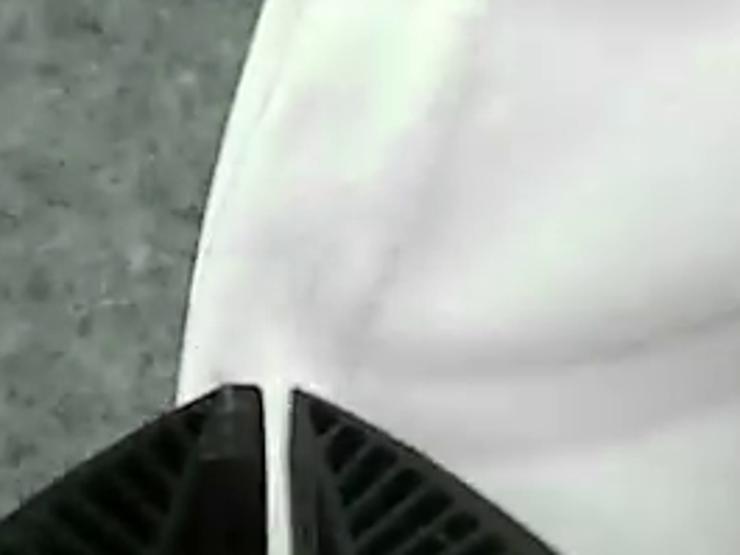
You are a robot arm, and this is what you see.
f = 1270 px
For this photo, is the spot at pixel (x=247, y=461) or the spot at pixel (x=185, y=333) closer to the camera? The spot at pixel (x=247, y=461).
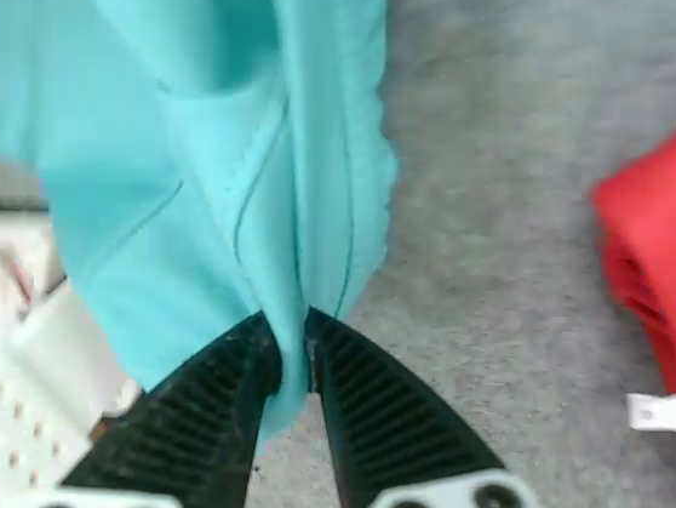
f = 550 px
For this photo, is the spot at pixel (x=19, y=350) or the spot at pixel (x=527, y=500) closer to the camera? The spot at pixel (x=527, y=500).
